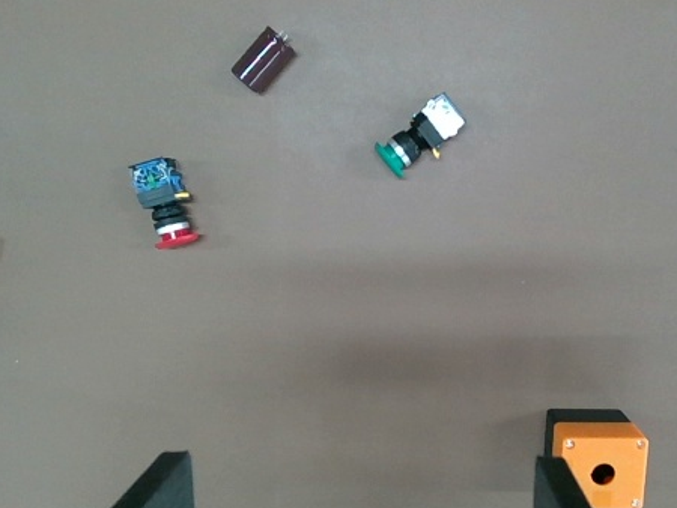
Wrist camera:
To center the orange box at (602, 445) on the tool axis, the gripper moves 18.9 cm to the right and 15.1 cm down.
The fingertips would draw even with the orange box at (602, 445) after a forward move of 33.9 cm.
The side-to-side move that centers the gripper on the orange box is 18.9 cm to the right.
